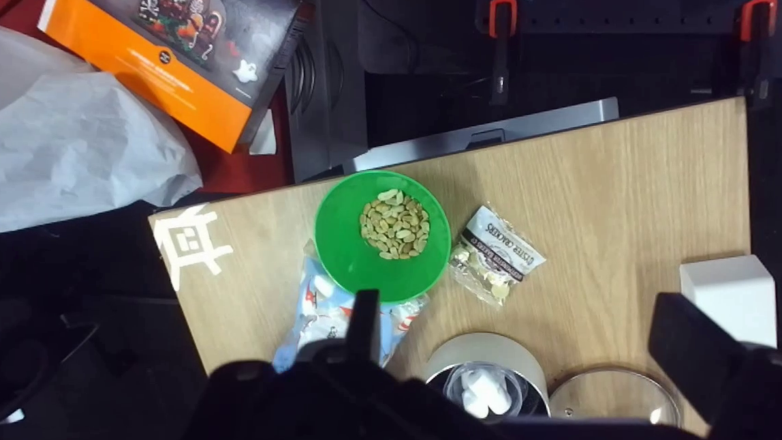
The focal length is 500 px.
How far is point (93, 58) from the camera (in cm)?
77.9
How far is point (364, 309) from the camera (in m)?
0.140
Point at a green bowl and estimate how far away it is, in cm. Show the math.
Pixel: (403, 278)
Opposite edges: (317, 214), (449, 256)
Span in pixels = √((449 − 317)² + (256 − 214)²) = 139 px
Real span ≈ 15.8 cm
Depth = focal length × real span / span in pixels = 500 × 15.8 / 139 = 56.8 cm
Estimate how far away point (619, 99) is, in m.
1.258
